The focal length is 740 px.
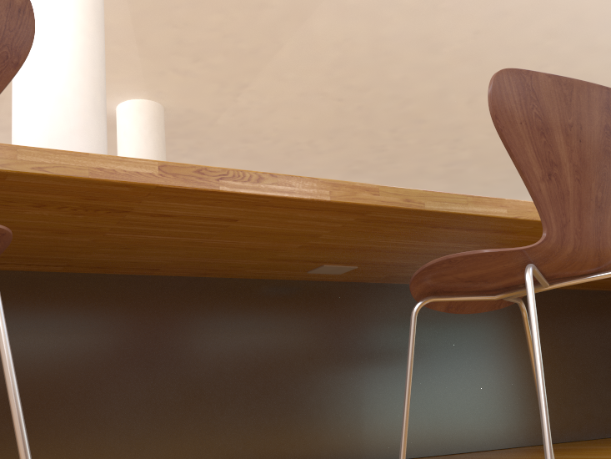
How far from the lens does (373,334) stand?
2360 mm

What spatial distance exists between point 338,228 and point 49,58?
2.13 m

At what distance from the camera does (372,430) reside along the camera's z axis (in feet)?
7.42

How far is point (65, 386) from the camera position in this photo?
183 centimetres

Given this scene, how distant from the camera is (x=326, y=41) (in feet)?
19.5

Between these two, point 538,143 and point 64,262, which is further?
point 64,262

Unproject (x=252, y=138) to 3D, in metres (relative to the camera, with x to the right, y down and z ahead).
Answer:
(-0.53, -0.92, 7.49)

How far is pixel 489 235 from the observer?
1.90m

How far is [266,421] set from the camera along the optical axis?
6.85ft

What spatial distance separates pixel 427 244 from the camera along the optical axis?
1.94 meters

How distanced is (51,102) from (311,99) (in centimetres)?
385

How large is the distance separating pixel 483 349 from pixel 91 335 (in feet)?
4.47

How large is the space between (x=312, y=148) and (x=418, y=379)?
563 centimetres

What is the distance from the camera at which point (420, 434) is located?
2350 millimetres

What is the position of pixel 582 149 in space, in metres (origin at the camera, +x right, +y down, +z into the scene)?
(0.48, -0.14, 1.32)

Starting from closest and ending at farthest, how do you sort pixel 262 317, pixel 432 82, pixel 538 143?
pixel 538 143, pixel 262 317, pixel 432 82

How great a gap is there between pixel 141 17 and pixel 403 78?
2.44 m

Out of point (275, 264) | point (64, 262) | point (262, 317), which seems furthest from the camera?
point (262, 317)

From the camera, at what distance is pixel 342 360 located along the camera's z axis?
2.27 meters

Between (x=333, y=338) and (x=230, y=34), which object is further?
(x=230, y=34)

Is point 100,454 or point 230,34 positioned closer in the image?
point 100,454

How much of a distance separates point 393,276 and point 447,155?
20.4 ft

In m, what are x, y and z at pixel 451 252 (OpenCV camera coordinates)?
(0.40, 0.06, 2.06)
